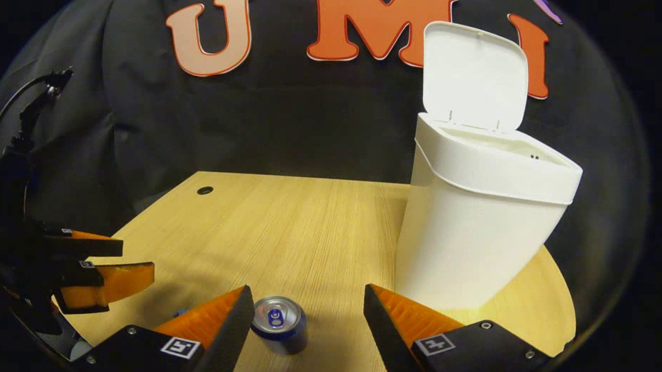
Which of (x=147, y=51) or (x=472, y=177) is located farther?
(x=147, y=51)

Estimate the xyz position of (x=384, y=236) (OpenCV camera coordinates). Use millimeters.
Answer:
(110, 115, 442)

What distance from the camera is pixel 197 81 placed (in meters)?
0.506

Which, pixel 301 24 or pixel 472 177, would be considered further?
pixel 301 24

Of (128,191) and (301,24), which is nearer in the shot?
(301,24)

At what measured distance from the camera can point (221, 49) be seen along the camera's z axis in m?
0.436

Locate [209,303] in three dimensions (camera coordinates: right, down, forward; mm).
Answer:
(-71, 81, 104)

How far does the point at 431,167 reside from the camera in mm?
213

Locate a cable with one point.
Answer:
(3, 113)

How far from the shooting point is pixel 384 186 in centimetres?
62.7

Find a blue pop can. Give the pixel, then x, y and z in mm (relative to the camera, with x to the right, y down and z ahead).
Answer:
(279, 322), at (-44, 145, 173)

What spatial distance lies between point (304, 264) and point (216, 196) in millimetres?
356

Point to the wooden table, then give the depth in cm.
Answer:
(274,237), 43.4 cm

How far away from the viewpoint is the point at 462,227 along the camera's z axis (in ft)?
0.658

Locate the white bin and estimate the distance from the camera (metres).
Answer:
(477,229), 0.197 metres

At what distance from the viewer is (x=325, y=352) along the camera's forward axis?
219 millimetres

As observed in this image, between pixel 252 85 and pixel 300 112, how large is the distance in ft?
0.507

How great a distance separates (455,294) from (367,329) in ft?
0.454

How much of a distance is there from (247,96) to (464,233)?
0.589 meters

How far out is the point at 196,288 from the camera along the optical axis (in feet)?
0.972

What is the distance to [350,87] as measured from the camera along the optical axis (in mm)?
492
